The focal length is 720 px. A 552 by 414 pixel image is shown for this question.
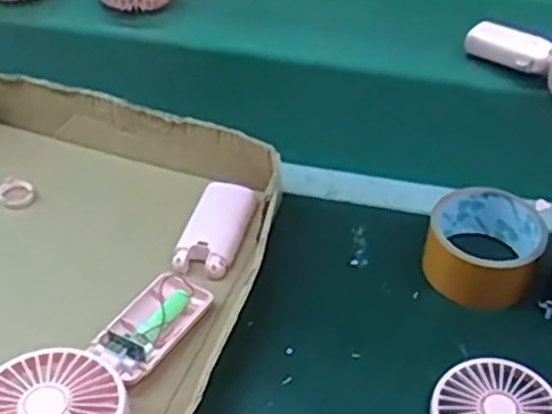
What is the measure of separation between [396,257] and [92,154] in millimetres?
280

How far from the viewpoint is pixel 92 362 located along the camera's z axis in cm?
45.2

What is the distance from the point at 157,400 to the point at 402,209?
0.26 meters

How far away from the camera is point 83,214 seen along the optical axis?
1.981 feet

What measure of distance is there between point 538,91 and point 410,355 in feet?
1.22

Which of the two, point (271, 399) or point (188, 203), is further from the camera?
point (188, 203)

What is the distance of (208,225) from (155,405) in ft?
0.51

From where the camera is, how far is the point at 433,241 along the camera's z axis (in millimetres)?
533

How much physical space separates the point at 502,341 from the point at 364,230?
0.15 metres

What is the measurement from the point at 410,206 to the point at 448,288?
0.10 meters

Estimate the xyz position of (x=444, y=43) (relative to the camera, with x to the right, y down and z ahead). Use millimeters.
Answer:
(193, -182, 845)

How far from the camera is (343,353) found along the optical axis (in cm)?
50.4

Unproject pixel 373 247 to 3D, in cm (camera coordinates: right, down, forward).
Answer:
(7.9, 3.3, 57.6)

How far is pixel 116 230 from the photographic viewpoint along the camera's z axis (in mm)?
587

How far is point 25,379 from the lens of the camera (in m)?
0.44

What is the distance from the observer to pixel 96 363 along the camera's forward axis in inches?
17.77

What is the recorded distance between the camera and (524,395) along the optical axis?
0.46 m

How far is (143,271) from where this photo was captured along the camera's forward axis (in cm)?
54.6

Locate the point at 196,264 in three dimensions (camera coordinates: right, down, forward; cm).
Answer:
(-5.9, 4.5, 55.7)
